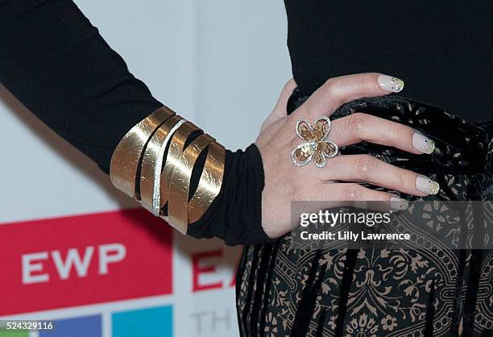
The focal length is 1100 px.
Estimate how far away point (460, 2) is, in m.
0.692
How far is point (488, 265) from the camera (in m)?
0.721
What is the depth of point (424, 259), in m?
0.710
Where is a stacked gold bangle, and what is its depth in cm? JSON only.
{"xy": [167, 168], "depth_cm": 73.2}
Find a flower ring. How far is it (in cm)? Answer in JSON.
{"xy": [314, 143], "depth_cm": 72.7}
